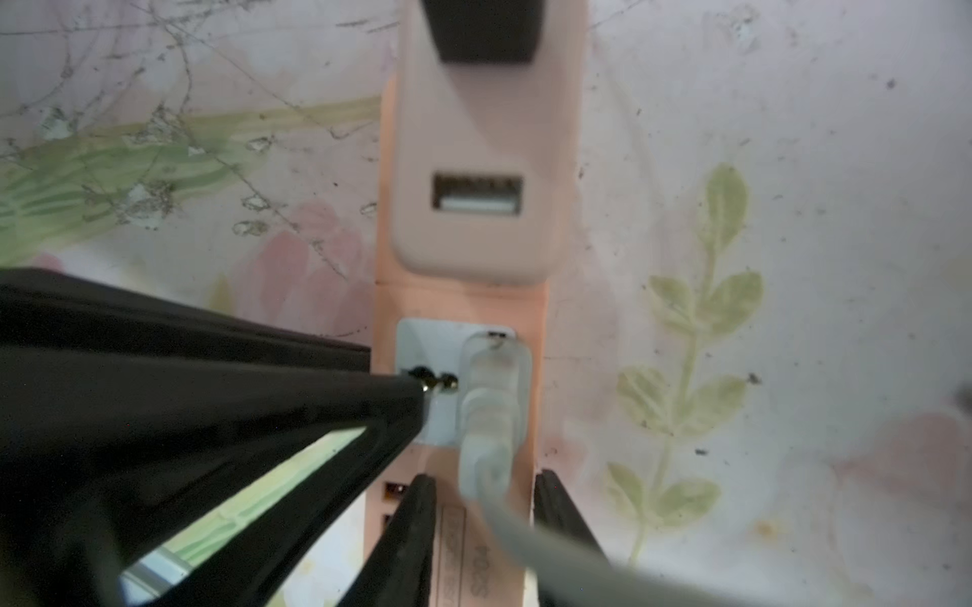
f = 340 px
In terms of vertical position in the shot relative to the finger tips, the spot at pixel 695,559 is further down.
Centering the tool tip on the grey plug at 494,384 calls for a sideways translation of 3 mm right.
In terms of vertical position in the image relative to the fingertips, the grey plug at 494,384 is further up.
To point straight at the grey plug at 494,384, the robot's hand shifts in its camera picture up.
